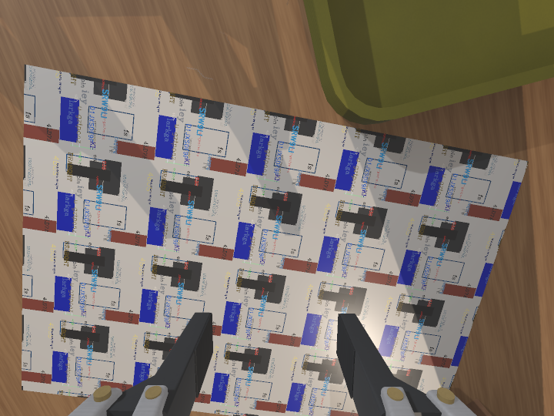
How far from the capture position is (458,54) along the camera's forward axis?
156 millimetres

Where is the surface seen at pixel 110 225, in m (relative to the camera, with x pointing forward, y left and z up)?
(0.171, 0.102, -0.011)

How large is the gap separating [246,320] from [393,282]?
0.330ft

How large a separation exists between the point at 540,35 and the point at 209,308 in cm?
25.1

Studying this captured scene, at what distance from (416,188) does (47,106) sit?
0.220m

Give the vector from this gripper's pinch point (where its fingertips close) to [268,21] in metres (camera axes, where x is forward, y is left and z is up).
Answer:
(0.018, 0.004, 0.162)

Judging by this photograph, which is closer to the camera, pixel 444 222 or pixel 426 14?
pixel 426 14

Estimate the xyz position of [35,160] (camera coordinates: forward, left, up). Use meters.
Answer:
(0.163, 0.140, 0.028)

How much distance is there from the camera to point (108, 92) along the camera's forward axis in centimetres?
15.7

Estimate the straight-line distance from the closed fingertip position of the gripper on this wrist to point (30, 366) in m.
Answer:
0.180

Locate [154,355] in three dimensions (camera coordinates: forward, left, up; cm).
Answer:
(19.0, 8.3, -10.0)

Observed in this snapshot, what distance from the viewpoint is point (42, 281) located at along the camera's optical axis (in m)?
0.177

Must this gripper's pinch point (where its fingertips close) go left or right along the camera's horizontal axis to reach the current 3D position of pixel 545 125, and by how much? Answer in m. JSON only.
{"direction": "right", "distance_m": 0.162}

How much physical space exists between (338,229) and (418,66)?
0.336 ft

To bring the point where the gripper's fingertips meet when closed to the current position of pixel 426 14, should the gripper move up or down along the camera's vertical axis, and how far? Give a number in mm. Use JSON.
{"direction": "up", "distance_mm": 165}

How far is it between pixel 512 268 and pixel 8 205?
0.320m

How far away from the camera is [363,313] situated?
0.188 metres

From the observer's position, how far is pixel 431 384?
0.658 ft

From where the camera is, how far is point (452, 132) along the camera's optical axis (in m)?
0.167

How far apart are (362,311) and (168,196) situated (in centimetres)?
14.6

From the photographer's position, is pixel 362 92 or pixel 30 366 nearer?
pixel 362 92

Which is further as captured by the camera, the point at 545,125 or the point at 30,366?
the point at 30,366

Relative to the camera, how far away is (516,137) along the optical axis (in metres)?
0.168

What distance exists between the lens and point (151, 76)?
0.512 ft

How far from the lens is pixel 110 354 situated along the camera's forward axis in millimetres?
188
